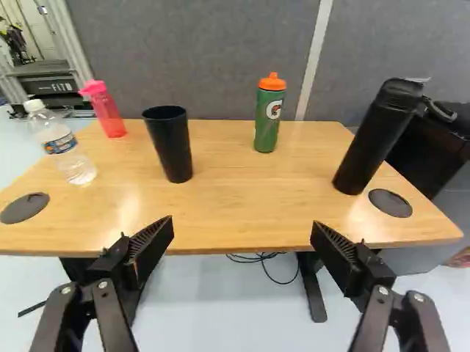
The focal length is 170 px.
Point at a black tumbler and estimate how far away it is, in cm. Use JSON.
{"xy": [165, 121], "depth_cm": 32.6}
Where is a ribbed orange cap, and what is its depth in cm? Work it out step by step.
Location: (269, 83)
Edges: (259, 81), (284, 81)
Size in the image = 284 - 259 = 25 px
Physical size ≈ 6.5 cm
Distance from the camera = focal length * physical size / size in the image = 170 * 6.5 / 25 = 44.2 cm
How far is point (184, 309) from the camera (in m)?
0.796
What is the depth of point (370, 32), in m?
0.616
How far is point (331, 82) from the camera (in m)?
0.724
